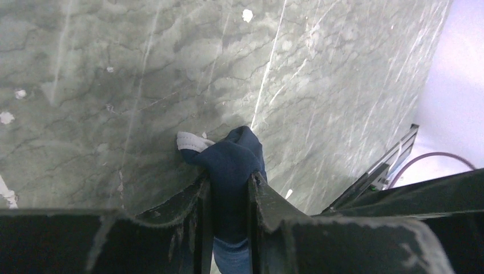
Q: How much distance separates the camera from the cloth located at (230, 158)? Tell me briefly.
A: 0.127 m from the camera.
